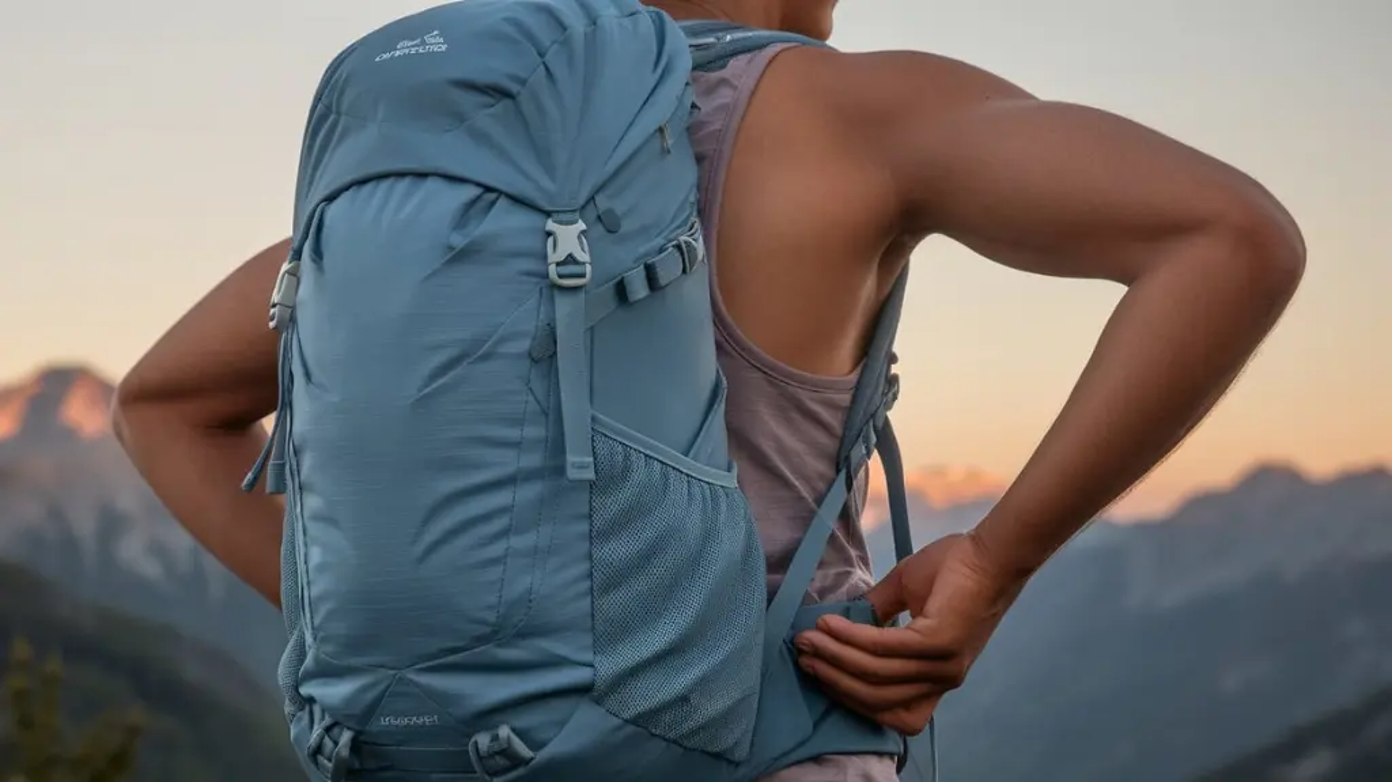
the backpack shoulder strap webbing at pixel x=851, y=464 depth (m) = 1.8
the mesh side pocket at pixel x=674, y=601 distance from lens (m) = 1.6
